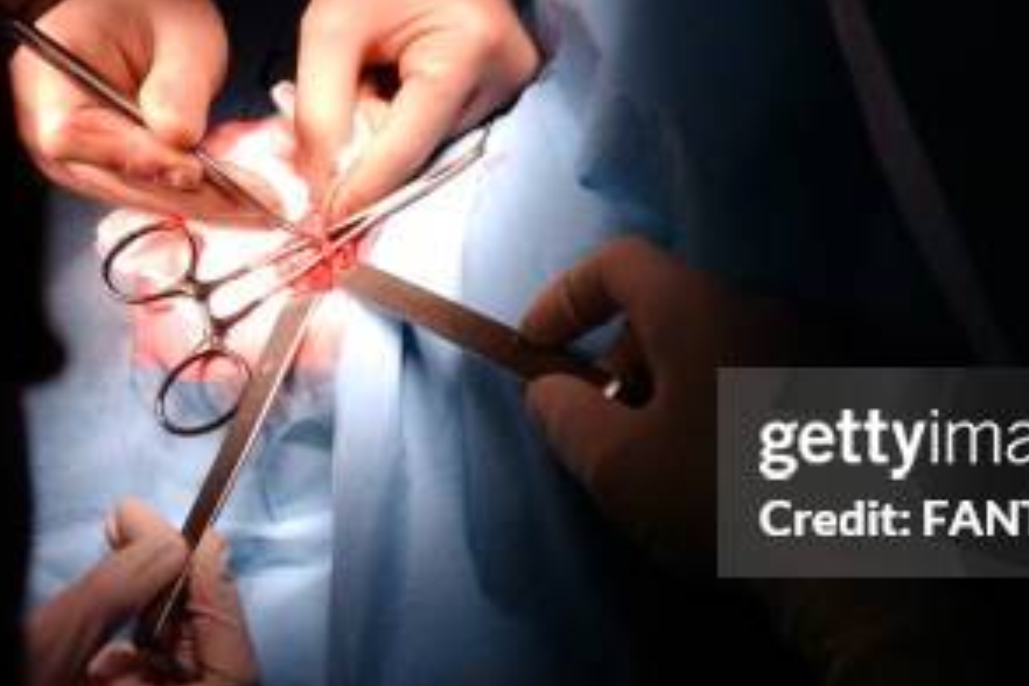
est. distance the metal forceps seen at (236, 292) to the latex glove seen at (673, 376) = 19.0 centimeters.
est. distance point (439, 36) to the stainless steel instrument shaft seen at (229, 463) = 19.0 centimeters.
camera depth of the metal forceps seen at (236, 292) = 69.4 centimeters.
depth to the latex glove seen at (673, 376) = 60.2 centimeters.
est. distance point (516, 257) to point (558, 502) = 9.5 centimeters.
